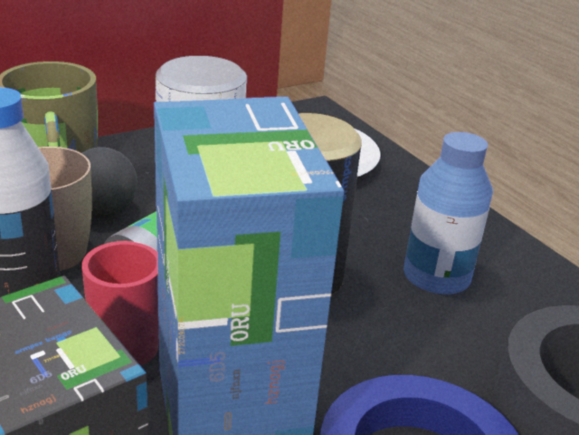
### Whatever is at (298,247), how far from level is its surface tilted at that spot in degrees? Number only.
90

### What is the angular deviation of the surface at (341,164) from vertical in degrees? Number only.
0

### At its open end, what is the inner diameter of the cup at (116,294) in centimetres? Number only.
4

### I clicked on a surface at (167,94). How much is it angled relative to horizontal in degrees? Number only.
90

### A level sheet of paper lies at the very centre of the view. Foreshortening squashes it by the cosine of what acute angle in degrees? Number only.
58

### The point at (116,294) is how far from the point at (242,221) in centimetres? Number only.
16

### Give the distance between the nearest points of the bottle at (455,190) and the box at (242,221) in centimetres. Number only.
14

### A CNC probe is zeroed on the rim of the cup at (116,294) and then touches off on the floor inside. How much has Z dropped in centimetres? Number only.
6

